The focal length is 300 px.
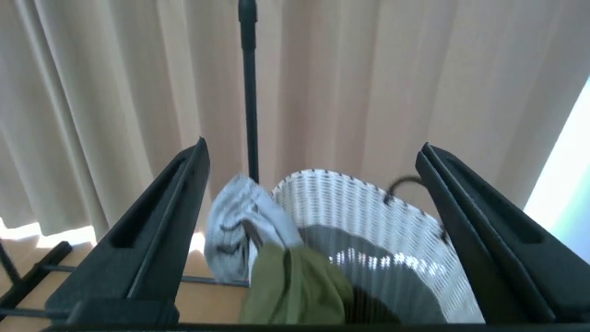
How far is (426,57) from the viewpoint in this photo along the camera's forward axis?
2.490 feet

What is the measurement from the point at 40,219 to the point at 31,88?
18.94 inches

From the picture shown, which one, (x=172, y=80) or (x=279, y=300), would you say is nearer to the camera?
(x=279, y=300)

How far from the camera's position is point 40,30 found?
72.6 cm

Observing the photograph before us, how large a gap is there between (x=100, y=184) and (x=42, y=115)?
0.822ft

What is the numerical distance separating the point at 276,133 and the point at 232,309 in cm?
50.0

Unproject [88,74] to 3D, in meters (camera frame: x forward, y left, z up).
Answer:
(0.755, 0.518, 0.234)

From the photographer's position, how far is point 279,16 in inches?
27.54

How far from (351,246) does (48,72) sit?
88.4cm

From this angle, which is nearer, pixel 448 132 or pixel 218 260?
pixel 218 260

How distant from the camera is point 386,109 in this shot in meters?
0.830

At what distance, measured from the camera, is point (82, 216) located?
100.1cm

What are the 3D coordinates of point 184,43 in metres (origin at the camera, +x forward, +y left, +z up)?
(0.737, 0.265, 0.302)

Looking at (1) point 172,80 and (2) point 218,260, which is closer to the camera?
(2) point 218,260

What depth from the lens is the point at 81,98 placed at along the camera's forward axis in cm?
78.6

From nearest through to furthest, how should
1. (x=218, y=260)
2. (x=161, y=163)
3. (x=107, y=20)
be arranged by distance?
(x=218, y=260) → (x=107, y=20) → (x=161, y=163)

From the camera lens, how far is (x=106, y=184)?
0.949 meters

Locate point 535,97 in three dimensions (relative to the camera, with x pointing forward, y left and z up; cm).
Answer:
(78.7, -64.7, 18.4)

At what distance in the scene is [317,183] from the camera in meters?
0.721

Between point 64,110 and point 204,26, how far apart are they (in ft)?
1.542

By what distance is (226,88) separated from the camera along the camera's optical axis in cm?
79.2

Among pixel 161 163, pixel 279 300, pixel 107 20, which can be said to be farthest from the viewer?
pixel 161 163

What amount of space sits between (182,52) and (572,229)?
1066 millimetres
